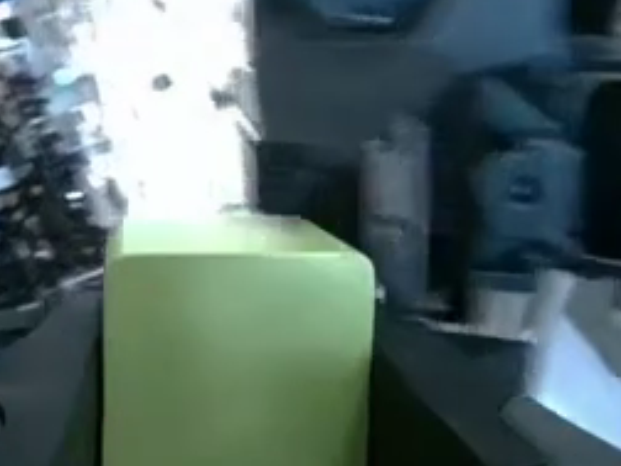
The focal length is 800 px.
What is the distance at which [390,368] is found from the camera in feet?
0.287

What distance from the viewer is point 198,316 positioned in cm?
8.9

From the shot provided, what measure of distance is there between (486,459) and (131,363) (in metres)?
0.038

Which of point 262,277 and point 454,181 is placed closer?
point 262,277

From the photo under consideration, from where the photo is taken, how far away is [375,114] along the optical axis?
0.718 ft

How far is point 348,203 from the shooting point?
0.220m

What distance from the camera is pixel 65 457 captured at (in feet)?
0.225

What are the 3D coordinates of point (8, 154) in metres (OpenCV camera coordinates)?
(-1.457, -0.380, 3.669)

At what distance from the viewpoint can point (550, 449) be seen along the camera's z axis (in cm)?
7.2

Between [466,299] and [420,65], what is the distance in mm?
64

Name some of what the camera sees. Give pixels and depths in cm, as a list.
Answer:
- yellow-green block (235, 366): 9.0 cm

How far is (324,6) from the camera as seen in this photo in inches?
8.34

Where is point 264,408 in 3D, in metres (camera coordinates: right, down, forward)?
(-0.005, 0.020, 0.091)

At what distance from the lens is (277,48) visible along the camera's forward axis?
0.709 ft

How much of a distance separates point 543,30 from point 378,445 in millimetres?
154

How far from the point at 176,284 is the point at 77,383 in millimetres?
17

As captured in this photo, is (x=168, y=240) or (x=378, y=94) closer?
(x=168, y=240)
